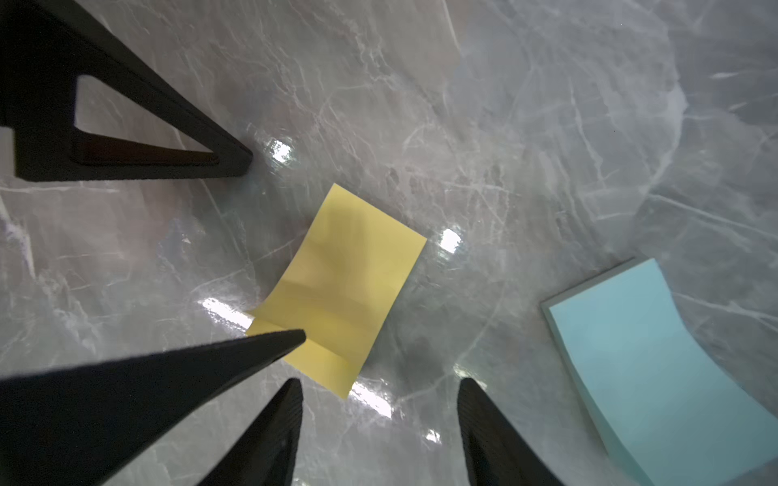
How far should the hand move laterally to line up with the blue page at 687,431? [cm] right by 12.2
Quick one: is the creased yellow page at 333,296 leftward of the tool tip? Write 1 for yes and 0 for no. 1
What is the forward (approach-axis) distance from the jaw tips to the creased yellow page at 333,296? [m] 0.041
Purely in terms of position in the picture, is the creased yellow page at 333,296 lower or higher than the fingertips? higher
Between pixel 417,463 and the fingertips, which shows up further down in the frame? pixel 417,463
